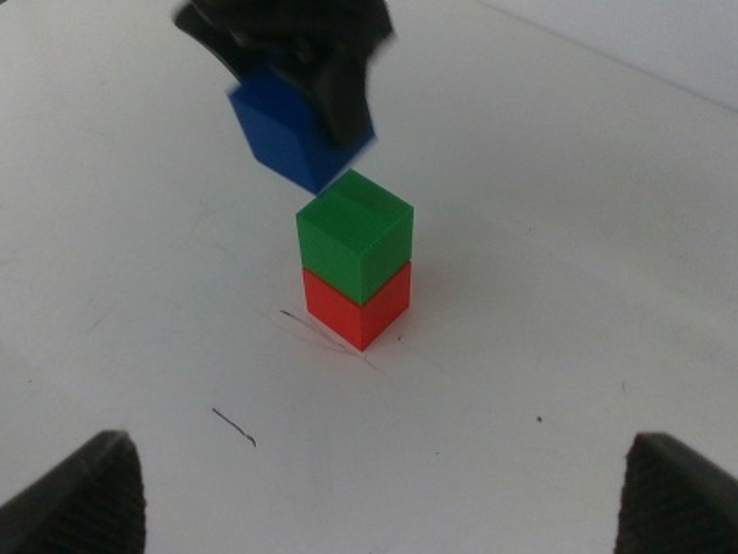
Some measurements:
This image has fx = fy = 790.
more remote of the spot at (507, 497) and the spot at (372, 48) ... spot at (507, 497)
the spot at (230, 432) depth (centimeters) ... 49.1
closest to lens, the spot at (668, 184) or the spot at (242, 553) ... spot at (242, 553)
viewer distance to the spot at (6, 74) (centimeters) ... 70.9
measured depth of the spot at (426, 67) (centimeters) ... 70.7
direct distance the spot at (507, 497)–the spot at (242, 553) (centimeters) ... 15.5
